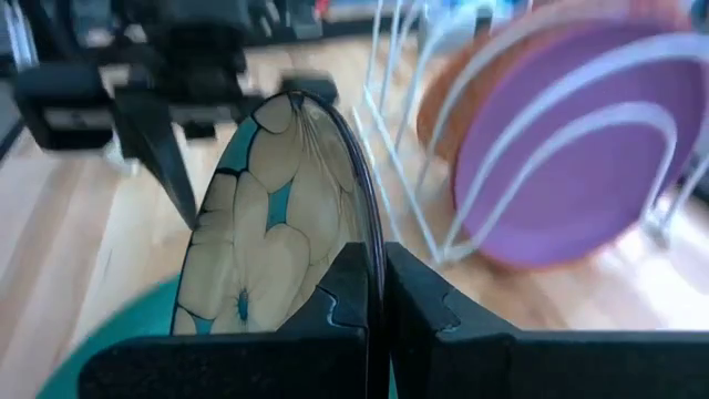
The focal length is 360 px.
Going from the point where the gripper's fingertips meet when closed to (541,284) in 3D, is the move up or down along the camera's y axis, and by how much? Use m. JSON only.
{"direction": "down", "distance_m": 0.054}

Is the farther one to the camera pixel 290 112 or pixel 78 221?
pixel 78 221

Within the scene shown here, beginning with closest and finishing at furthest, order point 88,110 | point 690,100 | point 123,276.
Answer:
point 88,110, point 690,100, point 123,276

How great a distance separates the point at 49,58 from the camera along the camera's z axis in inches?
22.88

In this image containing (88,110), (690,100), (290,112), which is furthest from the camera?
(690,100)

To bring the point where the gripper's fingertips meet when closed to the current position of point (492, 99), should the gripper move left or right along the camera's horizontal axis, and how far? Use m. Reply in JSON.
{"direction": "right", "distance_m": 0.079}

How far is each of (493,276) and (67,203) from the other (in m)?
0.431

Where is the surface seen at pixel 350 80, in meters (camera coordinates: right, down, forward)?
(-0.005, -0.182, 0.563)

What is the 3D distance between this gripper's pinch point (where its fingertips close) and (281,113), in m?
0.078

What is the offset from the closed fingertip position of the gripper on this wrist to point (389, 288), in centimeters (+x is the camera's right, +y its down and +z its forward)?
(-0.2, 0.3, -2.3)

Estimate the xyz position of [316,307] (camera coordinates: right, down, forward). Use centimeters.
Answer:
(-0.7, 2.0, 6.6)

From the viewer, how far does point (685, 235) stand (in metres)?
0.331

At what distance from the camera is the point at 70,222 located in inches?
14.11

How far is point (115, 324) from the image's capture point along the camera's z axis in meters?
0.250

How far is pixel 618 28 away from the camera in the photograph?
0.222 m

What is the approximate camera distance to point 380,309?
0.083m

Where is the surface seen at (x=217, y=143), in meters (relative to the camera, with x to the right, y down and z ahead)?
(-0.169, -0.067, 0.449)

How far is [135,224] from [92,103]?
7.17 inches

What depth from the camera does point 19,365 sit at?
0.258 m

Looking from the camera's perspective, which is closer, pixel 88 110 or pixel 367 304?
pixel 367 304

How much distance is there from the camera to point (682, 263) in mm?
309

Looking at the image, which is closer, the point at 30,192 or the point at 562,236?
the point at 562,236

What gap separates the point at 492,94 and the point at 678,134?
0.150m

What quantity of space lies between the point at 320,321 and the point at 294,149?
96 millimetres

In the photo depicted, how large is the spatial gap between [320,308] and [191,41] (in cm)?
21.3

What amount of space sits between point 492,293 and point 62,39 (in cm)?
73.8

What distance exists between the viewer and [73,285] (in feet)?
1.000
